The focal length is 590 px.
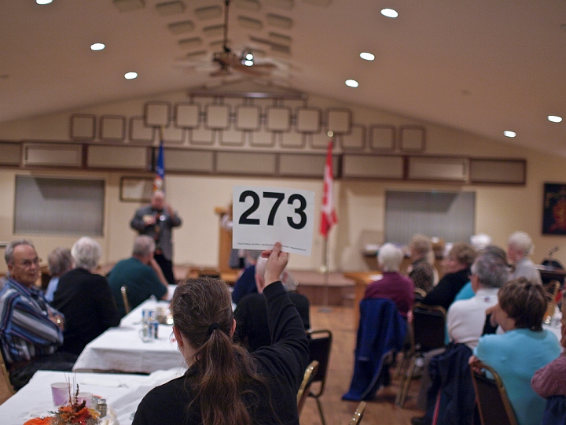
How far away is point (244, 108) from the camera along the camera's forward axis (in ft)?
34.4

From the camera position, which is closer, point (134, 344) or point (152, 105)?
point (134, 344)

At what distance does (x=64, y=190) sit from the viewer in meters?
10.2

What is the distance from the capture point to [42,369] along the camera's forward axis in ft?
10.4

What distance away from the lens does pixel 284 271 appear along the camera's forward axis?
3.96m

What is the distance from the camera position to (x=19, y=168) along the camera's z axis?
8.88 m

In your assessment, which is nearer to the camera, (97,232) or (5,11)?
(5,11)

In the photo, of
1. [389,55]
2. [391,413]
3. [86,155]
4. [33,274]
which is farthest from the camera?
[86,155]

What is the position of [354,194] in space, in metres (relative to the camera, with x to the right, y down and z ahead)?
(1.29, -0.32, 10.62)

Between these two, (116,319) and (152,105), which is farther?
(152,105)

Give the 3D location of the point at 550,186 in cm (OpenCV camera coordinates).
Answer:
(471, -45, 1041)

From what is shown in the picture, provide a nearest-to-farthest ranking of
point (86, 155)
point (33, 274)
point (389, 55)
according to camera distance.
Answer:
point (33, 274) → point (389, 55) → point (86, 155)

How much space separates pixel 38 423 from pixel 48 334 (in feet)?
4.51

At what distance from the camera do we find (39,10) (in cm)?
534

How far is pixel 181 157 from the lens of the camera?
34.5 ft

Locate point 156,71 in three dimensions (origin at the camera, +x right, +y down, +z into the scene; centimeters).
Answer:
(-193, -215, 902)

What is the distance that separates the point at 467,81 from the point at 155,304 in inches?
175

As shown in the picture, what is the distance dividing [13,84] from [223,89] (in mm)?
4184

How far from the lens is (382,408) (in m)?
4.68

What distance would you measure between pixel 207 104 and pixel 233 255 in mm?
3424

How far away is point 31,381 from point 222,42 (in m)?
6.89

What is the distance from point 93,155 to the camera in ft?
34.0

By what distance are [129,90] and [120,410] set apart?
8359 mm
